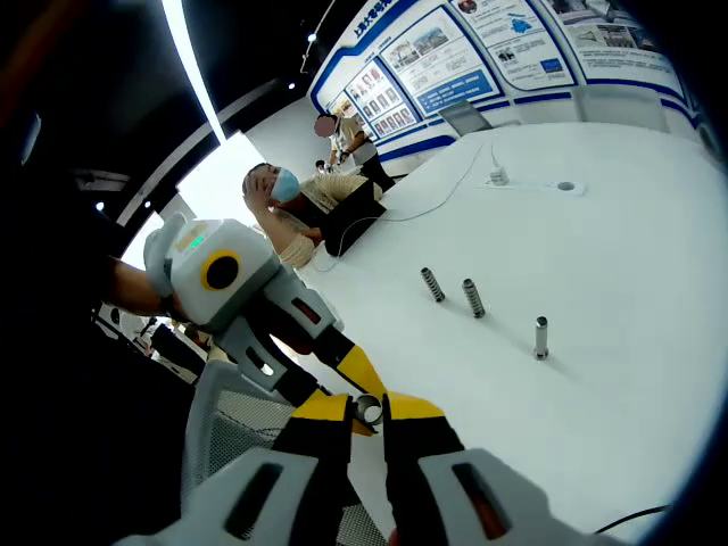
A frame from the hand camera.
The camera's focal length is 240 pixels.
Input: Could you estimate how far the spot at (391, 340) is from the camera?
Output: 0.331 m
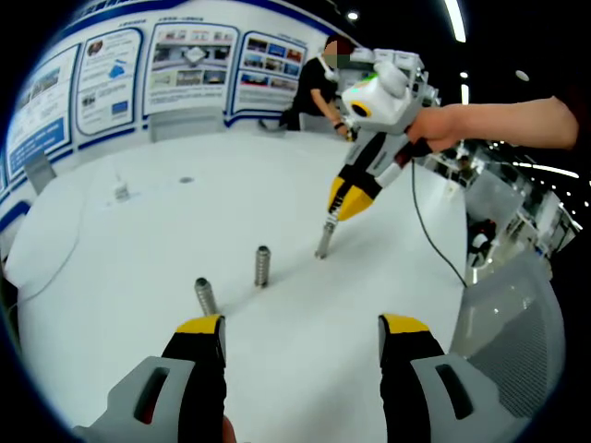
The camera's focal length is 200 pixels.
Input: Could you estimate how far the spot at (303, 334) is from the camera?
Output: 0.181 m
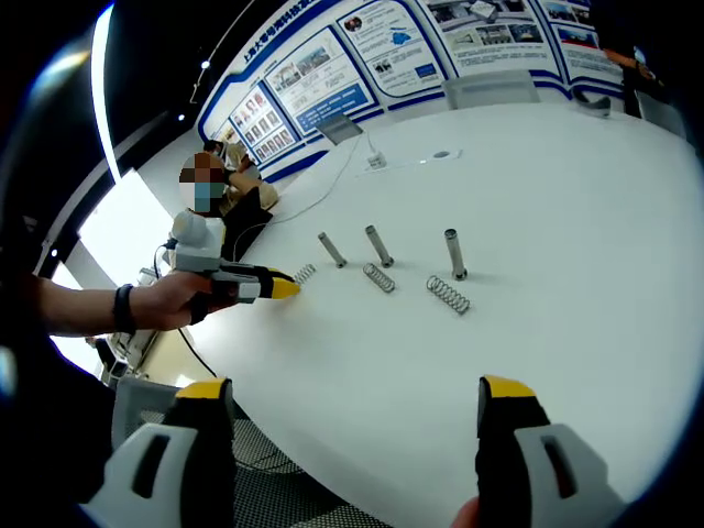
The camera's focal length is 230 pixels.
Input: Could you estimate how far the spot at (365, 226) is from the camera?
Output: 0.382 m
